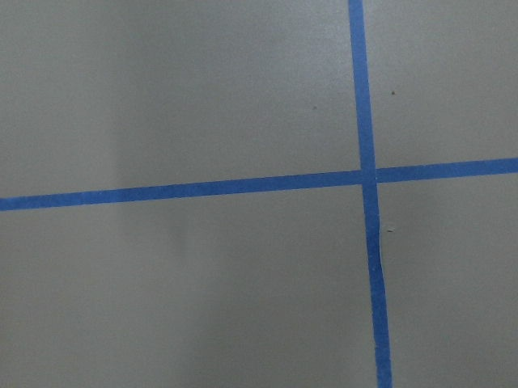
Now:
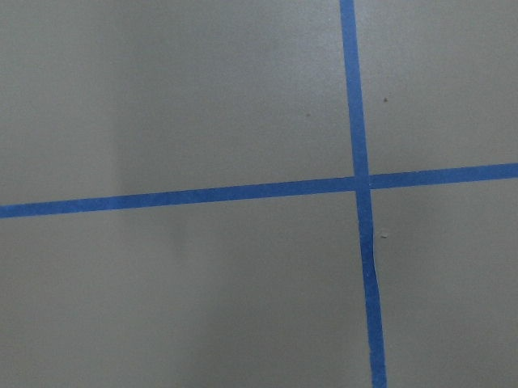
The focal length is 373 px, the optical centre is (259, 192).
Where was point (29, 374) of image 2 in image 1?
[30, 368]
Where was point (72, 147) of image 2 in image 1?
[75, 139]
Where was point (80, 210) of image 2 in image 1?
[83, 203]
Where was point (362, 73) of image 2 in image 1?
[369, 65]
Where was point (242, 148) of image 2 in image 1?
[247, 140]
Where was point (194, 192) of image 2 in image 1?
[199, 185]
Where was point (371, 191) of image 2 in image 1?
[378, 184]
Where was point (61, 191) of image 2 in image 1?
[63, 184]
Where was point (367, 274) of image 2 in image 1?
[373, 268]
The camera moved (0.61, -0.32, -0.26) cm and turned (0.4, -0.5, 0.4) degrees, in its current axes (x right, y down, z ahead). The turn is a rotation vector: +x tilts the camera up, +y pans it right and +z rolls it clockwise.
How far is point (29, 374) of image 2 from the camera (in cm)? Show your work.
In image 1: (30, 368)
Lens distortion: small
With the camera's turn undone = (30, 368) rotated by (-0.4, 0.5, -0.4) degrees = (35, 372)
Disparity in x = 35 - 29 = 6 px, too small to triangulate
Estimated depth ~ 28.4 cm
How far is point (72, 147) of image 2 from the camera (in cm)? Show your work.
In image 1: (75, 139)
Lens distortion: small
With the camera's turn undone = (75, 139) rotated by (-0.4, 0.5, -0.4) degrees = (79, 143)
Disparity in x = 79 - 72 = 7 px, too small to triangulate
Estimated depth ~ 29.1 cm
